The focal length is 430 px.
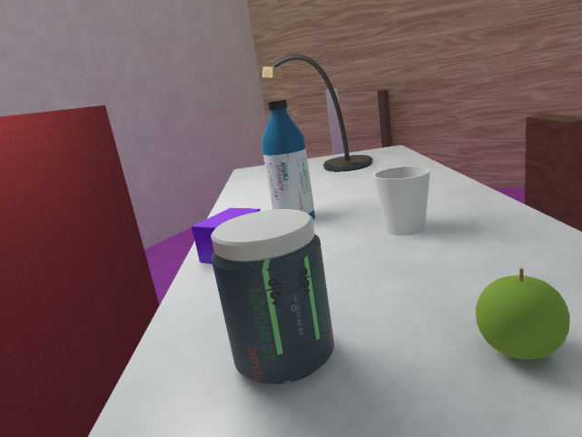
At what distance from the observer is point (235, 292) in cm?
31.4

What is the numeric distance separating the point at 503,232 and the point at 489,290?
0.879 ft

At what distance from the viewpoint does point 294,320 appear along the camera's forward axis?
31.7 centimetres

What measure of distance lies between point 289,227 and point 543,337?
19.2 centimetres

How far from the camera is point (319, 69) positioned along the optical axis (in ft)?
3.42

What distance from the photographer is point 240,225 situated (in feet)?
1.12

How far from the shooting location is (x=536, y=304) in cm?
29.2

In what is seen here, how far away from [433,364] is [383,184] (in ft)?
0.96

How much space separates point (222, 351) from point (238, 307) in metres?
0.09

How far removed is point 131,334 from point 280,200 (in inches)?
29.24

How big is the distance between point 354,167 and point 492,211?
17.79 inches

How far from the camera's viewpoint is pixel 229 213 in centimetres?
62.7

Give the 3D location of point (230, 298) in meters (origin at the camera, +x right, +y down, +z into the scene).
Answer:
(-0.045, 0.059, 0.321)

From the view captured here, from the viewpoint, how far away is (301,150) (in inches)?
26.91

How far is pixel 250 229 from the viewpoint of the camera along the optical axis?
329mm

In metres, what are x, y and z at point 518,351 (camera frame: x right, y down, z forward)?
(0.161, 0.094, 0.299)

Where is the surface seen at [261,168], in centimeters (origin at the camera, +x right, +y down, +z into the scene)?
(-8.5, -14.8, 126.9)

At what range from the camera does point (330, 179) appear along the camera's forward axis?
992 millimetres
